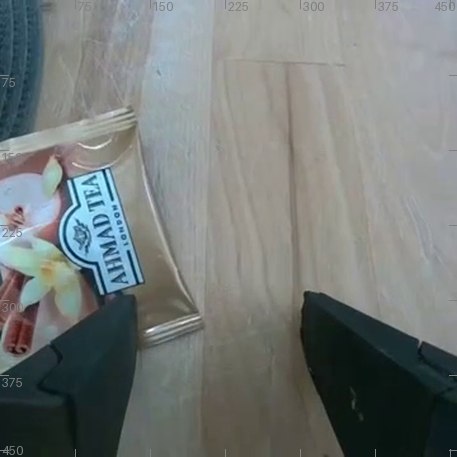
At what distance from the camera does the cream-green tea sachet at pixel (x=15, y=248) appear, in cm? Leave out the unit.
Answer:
11
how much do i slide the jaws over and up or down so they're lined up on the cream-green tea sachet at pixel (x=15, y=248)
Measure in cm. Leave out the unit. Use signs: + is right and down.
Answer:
-5, -1
